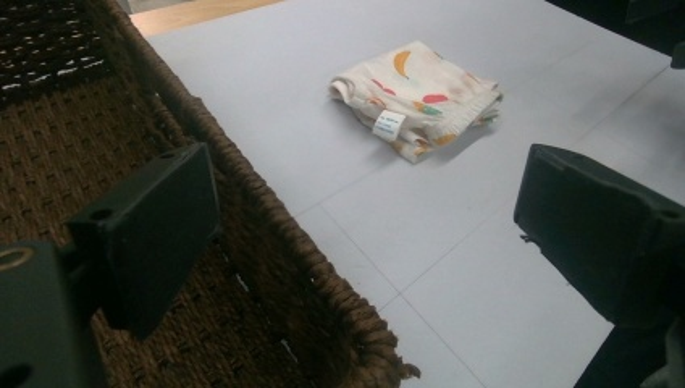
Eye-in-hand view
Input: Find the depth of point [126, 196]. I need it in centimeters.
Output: 6.7
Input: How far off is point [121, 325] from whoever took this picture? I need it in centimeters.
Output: 6.6
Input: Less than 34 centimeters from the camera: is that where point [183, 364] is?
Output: yes
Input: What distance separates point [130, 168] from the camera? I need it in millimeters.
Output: 272
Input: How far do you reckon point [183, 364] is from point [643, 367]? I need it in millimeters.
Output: 286
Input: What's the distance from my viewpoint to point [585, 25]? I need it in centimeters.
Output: 52.5
